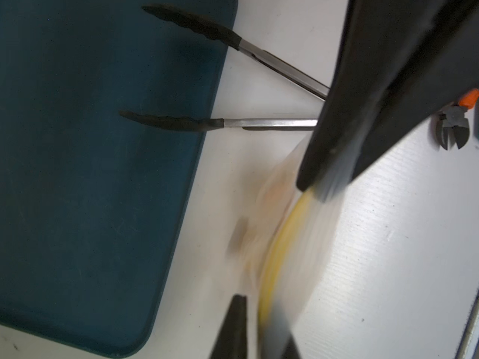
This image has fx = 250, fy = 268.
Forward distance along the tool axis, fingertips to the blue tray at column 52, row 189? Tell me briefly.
About 6.2 inches along the axis.
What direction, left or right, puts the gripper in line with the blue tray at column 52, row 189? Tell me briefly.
Left, no doubt.
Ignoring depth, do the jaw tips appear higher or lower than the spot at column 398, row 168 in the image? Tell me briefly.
In the image, the jaw tips appear lower than the spot at column 398, row 168.
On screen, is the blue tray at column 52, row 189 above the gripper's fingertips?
Yes.
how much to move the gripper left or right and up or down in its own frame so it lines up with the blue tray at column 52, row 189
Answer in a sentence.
It's 8.2 inches left and 1.9 inches down.
